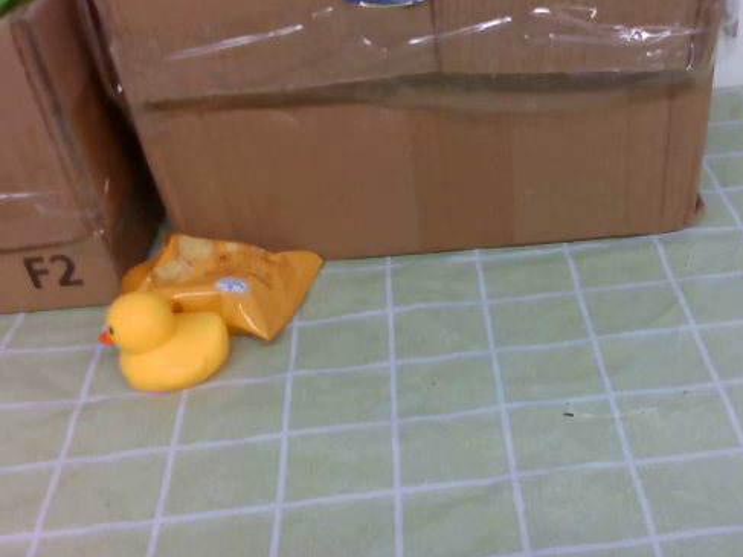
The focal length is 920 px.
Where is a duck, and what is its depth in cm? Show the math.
Location: (171, 351)
Opposite edges: (149, 391), (173, 314)
Span in the image = √((173 − 149)² + (391 − 314)²) = 81 px
Real span ≈ 3.8 cm
Distance = focal length × real span / span in the image = 920 × 3.8 / 81 = 43.2 cm
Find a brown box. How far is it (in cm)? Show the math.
Location: (77, 226)
Opposite edges: (77, 11), (77, 305)
Span in the image = 305 − 11 = 294 px
Real span ≈ 14.9 cm
Distance = focal length × real span / span in the image = 920 × 14.9 / 294 = 46.6 cm
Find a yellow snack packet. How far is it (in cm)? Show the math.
Location: (255, 287)
Opposite edges: (151, 259), (301, 300)
Span in the image = √((301 − 151)² + (300 − 259)²) = 156 px
Real span ≈ 7.9 cm
Distance = focal length × real span / span in the image = 920 × 7.9 / 156 = 46.6 cm
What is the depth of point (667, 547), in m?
0.36
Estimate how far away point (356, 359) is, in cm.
45.2
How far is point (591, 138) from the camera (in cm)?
47.2
